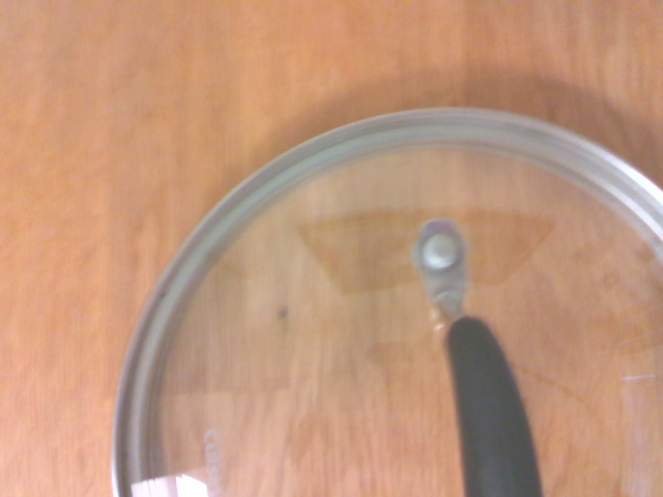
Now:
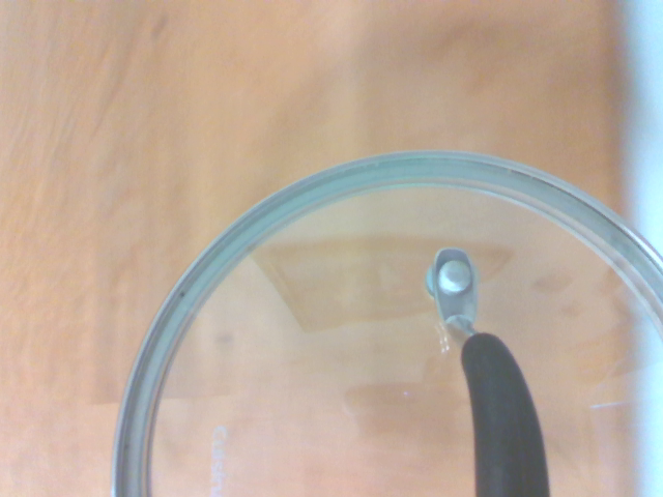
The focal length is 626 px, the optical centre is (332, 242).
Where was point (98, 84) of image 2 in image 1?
out of view
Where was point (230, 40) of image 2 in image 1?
out of view
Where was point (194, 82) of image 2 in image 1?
out of view
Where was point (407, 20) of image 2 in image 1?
out of view
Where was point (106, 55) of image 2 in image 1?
out of view
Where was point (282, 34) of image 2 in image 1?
out of view
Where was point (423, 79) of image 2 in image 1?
out of view
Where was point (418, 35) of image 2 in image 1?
out of view
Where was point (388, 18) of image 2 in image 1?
out of view
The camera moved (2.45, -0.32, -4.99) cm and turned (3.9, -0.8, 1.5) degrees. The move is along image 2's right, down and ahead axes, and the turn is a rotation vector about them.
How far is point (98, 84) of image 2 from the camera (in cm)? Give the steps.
Match in image 1: out of view, so can't triangulate
Depth ~ 21.3 cm
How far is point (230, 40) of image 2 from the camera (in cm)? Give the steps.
Match in image 1: out of view, so can't triangulate
Depth ~ 21.2 cm
